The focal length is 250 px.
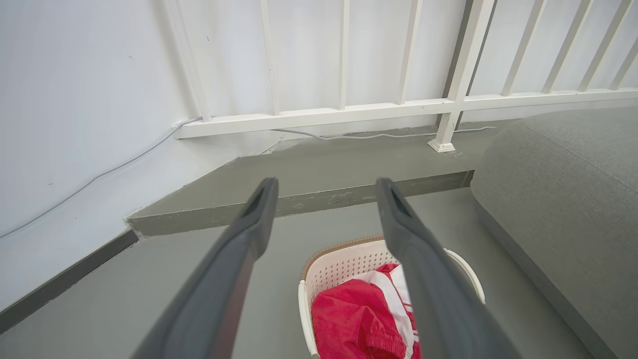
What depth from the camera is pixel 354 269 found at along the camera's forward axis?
0.504 m

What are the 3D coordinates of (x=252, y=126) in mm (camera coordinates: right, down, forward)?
(-183, -125, 681)

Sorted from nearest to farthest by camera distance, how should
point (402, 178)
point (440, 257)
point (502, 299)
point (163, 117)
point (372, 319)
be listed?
point (440, 257)
point (372, 319)
point (502, 299)
point (163, 117)
point (402, 178)

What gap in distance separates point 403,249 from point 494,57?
3.778 ft

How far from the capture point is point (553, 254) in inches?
16.53

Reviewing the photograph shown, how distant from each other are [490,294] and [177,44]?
89.8 centimetres

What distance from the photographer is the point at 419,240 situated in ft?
0.228

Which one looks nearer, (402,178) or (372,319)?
(372,319)

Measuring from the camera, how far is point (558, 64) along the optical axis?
0.774 metres

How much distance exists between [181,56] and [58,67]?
227 mm

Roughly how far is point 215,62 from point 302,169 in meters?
0.401

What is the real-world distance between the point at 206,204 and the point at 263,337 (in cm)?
36.4

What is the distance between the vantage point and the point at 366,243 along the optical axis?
0.473 metres

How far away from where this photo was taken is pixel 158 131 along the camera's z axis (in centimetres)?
60.6

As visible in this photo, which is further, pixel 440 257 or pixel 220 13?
pixel 220 13

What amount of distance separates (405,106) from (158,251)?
0.810 metres

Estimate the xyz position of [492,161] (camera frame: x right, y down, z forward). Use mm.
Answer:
(409, -22, 557)

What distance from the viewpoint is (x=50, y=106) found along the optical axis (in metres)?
0.420

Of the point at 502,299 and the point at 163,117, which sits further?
the point at 163,117

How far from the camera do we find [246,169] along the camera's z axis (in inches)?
31.52

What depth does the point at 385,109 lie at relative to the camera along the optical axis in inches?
28.72

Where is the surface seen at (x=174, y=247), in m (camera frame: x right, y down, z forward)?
(-0.381, 0.205, 0.635)

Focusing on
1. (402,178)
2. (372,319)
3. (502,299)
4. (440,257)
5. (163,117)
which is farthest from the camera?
(402,178)
